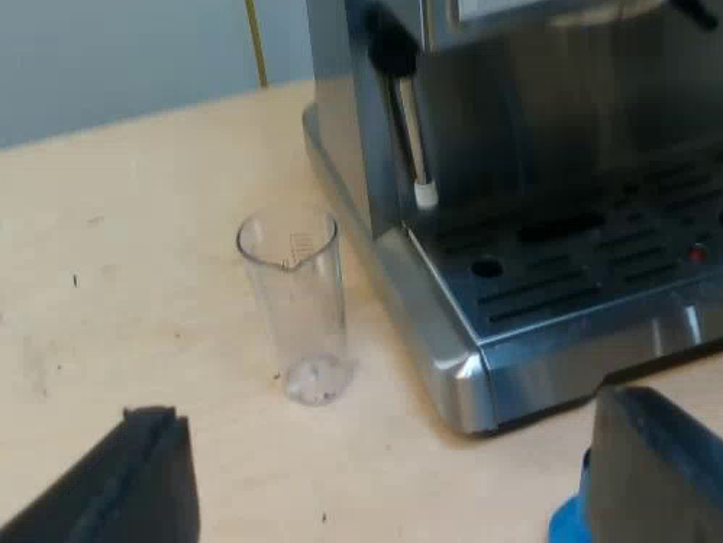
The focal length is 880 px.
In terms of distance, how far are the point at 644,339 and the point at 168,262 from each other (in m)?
0.331

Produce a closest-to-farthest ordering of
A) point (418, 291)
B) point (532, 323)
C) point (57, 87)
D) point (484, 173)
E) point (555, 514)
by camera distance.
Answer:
1. point (555, 514)
2. point (532, 323)
3. point (418, 291)
4. point (484, 173)
5. point (57, 87)

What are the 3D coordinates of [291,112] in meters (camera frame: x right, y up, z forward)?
(-0.061, 0.140, 0.771)

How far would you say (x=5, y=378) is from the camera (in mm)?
556

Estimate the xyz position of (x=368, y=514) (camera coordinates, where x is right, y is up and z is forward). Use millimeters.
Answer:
(4, -124, 451)

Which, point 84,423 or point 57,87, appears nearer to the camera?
point 84,423

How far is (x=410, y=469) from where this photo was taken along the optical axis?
46.9 cm

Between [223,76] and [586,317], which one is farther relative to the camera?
[223,76]

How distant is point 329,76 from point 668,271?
0.230 m

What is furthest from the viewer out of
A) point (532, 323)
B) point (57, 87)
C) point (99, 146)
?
point (57, 87)

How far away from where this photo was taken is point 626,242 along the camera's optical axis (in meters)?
0.505

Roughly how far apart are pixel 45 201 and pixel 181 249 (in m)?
0.142

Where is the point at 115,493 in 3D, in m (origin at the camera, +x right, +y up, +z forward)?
(-0.025, -0.023, 0.090)

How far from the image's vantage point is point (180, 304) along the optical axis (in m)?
0.591

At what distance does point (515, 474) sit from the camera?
461 mm

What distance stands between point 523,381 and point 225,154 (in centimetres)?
37.2

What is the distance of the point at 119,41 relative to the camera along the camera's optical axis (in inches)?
36.44

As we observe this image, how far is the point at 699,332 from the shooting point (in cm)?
47.7

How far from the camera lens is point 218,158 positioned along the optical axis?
2.386 feet

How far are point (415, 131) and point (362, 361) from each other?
14.4cm

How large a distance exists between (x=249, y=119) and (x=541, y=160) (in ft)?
1.037

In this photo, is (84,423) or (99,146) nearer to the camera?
(84,423)

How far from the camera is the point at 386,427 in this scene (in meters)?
0.493
